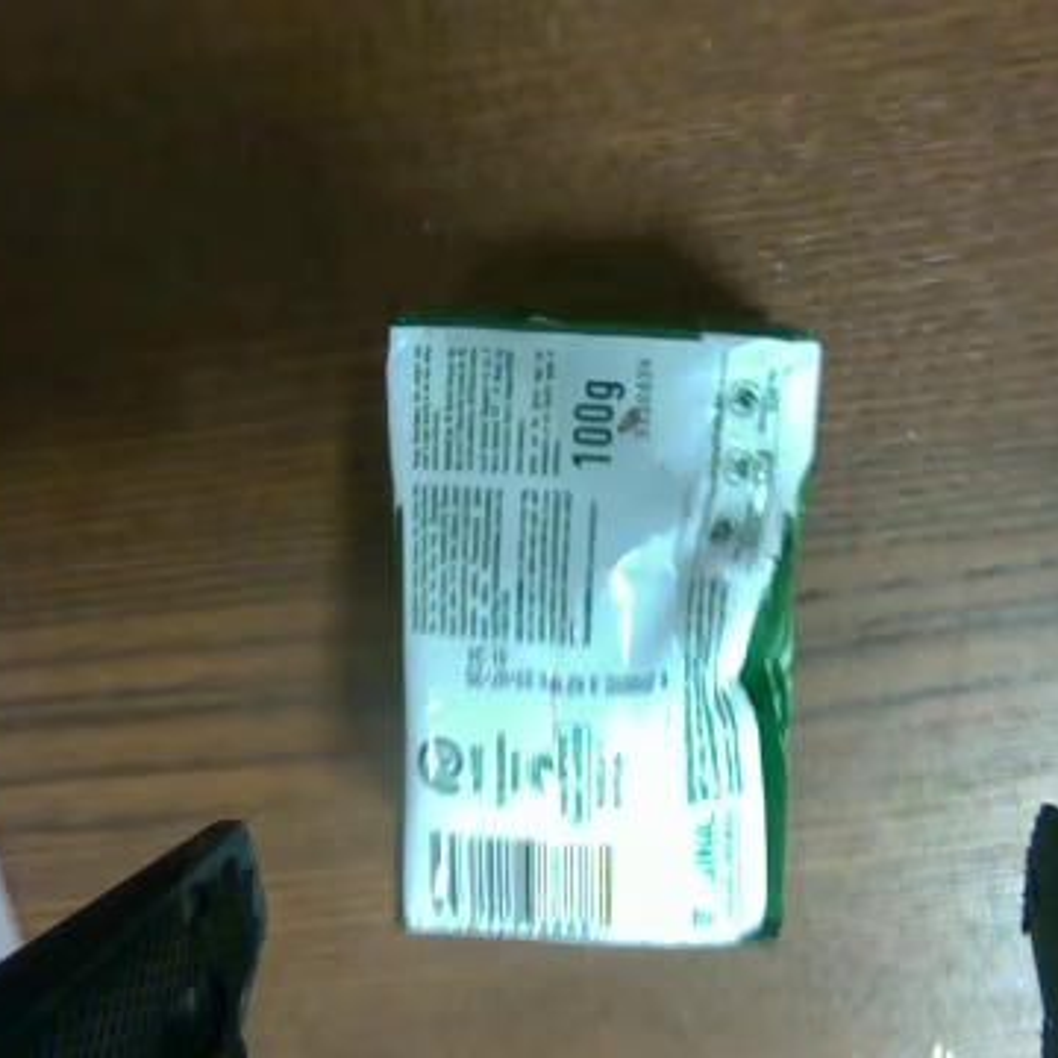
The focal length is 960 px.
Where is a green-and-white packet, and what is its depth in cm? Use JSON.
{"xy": [601, 445], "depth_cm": 11.8}
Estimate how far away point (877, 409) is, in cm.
14.9
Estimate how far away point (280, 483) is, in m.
0.151
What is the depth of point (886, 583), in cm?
15.3
